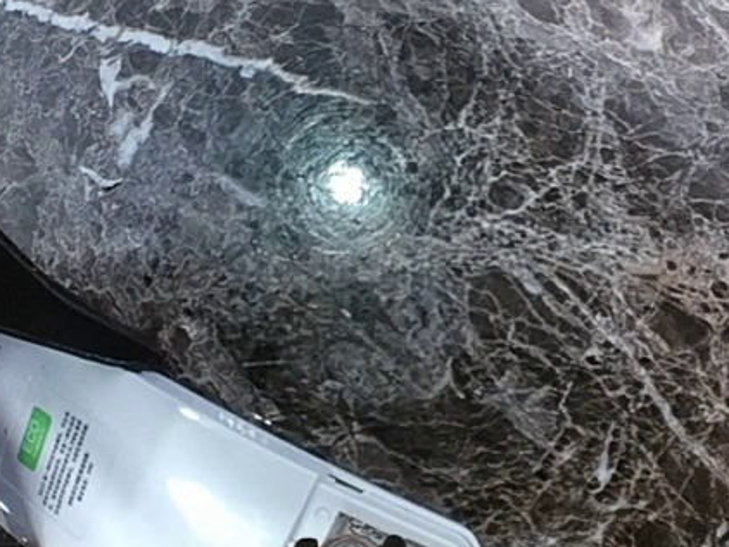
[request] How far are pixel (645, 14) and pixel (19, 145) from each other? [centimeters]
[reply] Estimated: 19.3 centimetres.
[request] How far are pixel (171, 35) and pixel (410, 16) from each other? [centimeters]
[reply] Estimated: 7.4 centimetres.
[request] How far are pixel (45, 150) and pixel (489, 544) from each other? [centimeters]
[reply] Estimated: 16.9 centimetres.
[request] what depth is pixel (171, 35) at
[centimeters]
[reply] I'd say 16.5 centimetres.
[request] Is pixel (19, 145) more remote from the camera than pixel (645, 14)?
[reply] Yes.
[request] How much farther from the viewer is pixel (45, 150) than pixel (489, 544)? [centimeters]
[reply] By about 5.7 centimetres.
